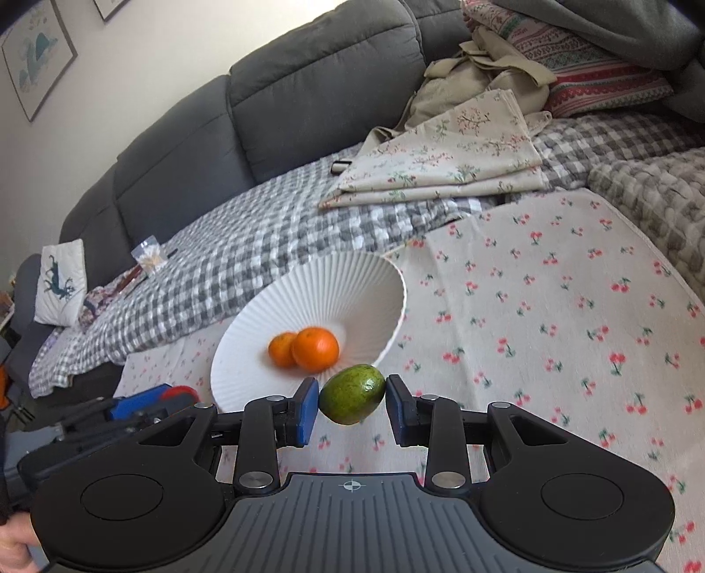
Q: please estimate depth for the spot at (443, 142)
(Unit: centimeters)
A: 45.7cm or so.
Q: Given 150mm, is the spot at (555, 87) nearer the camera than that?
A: No
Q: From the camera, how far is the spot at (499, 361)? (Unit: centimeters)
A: Maybe 22.8cm.
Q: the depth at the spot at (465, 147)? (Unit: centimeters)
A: Approximately 42.4cm.
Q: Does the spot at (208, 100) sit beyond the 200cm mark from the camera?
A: No
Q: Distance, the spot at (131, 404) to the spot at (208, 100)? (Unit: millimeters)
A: Estimated: 992mm.
